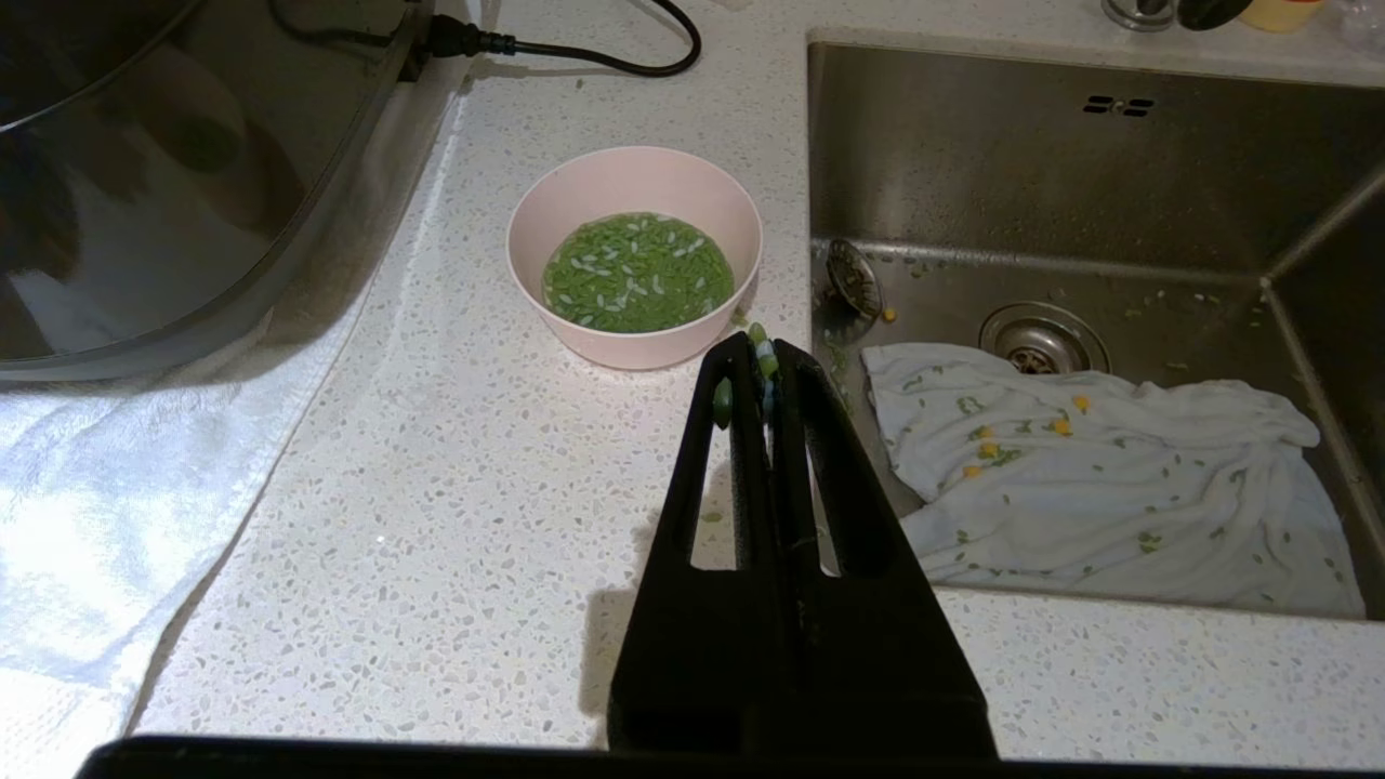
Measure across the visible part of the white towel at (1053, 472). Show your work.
Actual size ~ 35.6 cm
Edges: (890, 459), (1327, 496)
Apparent size = sqrt((1327 - 890)**2 + (496 - 459)**2) = 439 px
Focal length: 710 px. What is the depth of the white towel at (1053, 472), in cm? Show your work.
Depth = focal length * actual size / apparent size = 710 * 35.6 / 439 = 57.6 cm
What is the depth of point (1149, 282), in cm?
66.0
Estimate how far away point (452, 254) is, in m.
0.384
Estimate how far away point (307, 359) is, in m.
0.344
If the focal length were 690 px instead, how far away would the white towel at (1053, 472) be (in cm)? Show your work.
Depth = focal length * actual size / apparent size = 690 * 35.6 / 439 = 56.0 cm
